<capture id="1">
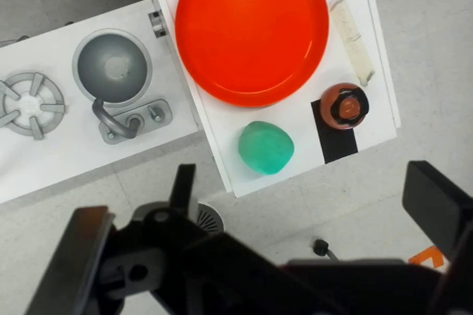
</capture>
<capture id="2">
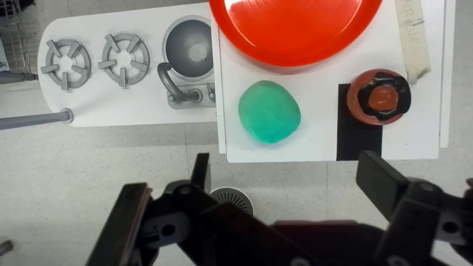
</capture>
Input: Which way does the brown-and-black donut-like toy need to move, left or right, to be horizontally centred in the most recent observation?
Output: Left.
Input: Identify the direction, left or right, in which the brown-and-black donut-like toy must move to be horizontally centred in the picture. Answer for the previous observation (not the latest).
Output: Left.
